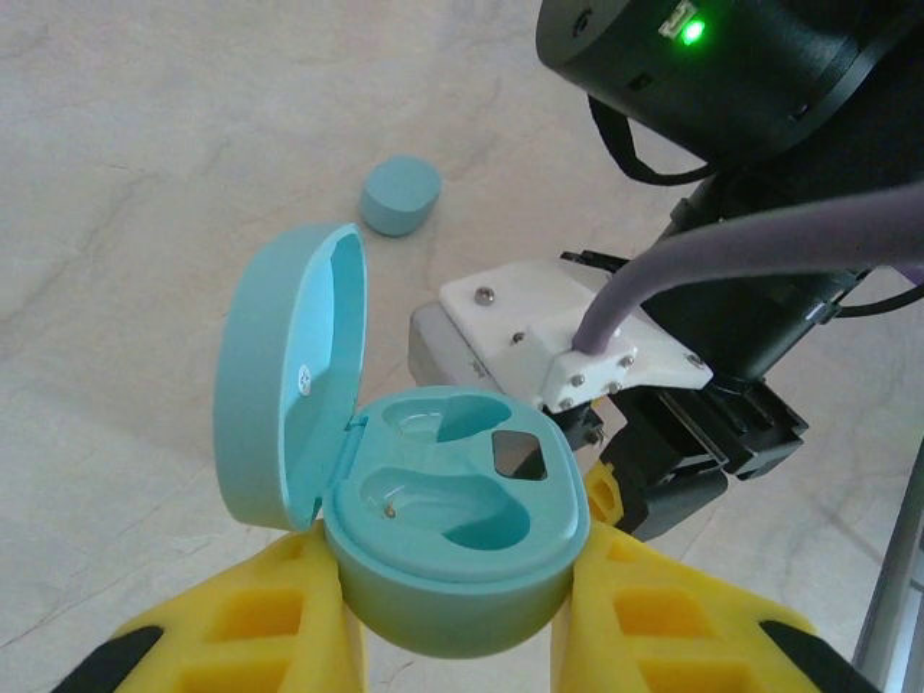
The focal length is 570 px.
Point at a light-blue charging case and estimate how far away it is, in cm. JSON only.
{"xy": [456, 552], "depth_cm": 6.9}
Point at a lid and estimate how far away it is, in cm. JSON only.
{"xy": [290, 360], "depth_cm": 6.2}
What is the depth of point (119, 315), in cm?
26.1
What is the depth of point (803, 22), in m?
0.118
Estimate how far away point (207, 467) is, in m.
0.234
